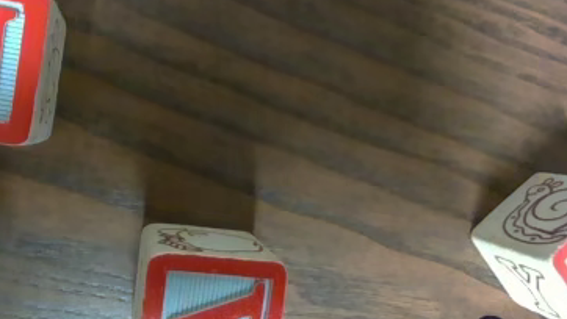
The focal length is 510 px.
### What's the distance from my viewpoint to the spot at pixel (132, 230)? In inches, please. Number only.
5.0

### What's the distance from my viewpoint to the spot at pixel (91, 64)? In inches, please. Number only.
4.8

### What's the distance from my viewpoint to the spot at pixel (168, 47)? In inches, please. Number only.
5.0

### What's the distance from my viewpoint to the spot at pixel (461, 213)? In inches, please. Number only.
6.2

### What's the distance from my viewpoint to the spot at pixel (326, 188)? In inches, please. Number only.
5.6

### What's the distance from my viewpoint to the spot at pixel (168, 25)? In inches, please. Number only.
5.0

